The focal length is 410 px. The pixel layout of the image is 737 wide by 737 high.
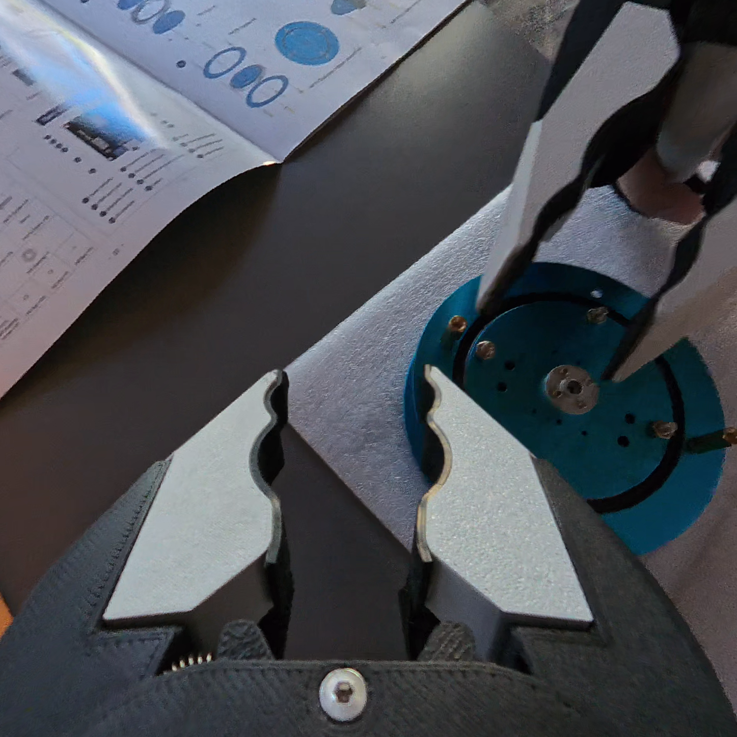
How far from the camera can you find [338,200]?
9.05 inches

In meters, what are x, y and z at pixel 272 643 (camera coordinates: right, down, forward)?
(-0.036, 0.101, 0.139)

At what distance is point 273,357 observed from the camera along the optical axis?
18.9 centimetres

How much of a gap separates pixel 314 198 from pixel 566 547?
0.210 metres

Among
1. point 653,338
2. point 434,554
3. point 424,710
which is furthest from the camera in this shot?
point 653,338

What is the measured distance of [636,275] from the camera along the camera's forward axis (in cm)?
21.6

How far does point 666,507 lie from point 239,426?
149 mm

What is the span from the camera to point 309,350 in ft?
0.621

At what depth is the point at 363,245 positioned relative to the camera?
0.716 feet

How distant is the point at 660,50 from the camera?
138 mm

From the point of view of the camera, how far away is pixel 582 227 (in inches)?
8.93

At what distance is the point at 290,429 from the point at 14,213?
0.165 meters

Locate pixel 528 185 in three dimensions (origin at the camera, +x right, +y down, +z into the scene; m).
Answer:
(0.052, -0.059, 0.144)

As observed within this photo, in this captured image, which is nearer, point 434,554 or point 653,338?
point 434,554

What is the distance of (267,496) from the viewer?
0.081m

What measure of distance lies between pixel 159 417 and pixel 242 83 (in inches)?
8.10

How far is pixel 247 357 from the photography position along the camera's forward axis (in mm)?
188

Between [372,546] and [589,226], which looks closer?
[372,546]

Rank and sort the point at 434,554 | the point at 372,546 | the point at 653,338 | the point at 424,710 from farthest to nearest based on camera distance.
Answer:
the point at 372,546 → the point at 653,338 → the point at 434,554 → the point at 424,710

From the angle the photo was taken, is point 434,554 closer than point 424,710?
No

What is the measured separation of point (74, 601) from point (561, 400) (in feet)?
0.505

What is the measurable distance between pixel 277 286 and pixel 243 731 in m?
0.184

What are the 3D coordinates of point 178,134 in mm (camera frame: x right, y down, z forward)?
(-100, -120, 224)
